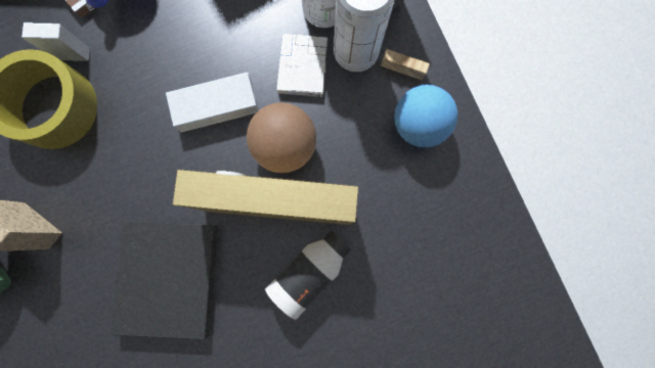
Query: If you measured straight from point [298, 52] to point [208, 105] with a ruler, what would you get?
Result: 12.0cm
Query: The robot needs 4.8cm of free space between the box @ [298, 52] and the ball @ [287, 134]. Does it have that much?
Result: no
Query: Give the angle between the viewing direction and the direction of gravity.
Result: 7°
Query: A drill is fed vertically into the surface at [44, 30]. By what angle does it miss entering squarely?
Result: 0°
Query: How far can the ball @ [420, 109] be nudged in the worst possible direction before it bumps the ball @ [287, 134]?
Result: 8.7cm
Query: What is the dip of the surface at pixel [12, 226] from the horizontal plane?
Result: 90°
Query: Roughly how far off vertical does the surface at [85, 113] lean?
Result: 0°
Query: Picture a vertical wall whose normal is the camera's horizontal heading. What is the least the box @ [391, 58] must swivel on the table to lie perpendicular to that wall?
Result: 72°
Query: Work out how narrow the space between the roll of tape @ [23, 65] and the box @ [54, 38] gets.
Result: 0.8cm
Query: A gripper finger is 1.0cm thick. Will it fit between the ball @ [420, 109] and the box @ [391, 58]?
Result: yes
